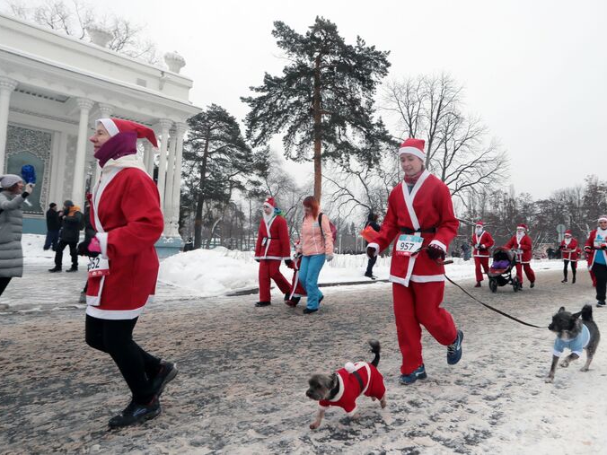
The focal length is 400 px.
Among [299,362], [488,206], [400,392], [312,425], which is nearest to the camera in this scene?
[312,425]

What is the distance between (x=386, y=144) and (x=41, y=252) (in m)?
18.2

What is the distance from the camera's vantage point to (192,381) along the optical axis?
345 centimetres

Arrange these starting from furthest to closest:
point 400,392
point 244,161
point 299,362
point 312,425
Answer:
point 244,161, point 299,362, point 400,392, point 312,425

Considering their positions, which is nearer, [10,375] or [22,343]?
[10,375]

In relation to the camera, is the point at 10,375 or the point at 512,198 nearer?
the point at 10,375

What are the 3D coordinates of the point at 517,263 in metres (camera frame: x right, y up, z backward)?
(6.32, -1.06, -11.67)

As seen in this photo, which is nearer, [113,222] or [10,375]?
[113,222]

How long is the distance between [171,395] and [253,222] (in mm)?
57930

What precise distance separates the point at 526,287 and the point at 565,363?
34.4 ft

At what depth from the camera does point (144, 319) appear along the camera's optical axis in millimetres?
6229

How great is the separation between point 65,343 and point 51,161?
20.5m

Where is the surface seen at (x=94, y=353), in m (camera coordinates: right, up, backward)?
(-2.28, -1.37, -4.39)

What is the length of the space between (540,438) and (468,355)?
1.96 metres

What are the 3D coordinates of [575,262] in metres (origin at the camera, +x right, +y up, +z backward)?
(10.10, -1.30, -14.68)

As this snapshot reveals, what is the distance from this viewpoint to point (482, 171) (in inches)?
1298

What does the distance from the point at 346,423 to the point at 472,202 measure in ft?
126

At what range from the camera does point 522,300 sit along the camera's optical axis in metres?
9.62

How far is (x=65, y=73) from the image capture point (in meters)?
18.7

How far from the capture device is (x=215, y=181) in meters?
35.5

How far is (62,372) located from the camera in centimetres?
370

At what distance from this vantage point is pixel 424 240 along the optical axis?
3438 mm

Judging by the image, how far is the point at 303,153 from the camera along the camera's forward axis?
2227cm
